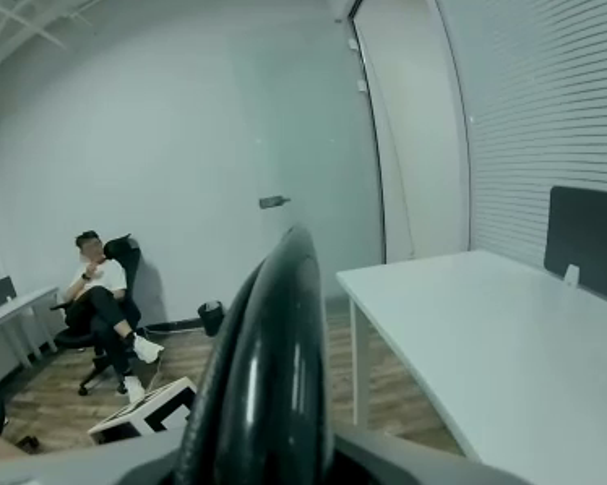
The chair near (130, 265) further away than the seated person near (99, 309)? yes
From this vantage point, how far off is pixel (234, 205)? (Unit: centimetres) 187.8 cm
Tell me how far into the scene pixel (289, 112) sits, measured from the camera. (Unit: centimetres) 175.9 cm
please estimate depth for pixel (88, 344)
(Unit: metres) 1.128 m
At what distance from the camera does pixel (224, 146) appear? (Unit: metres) 1.800 m
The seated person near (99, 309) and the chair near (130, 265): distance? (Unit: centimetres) 74.3 cm
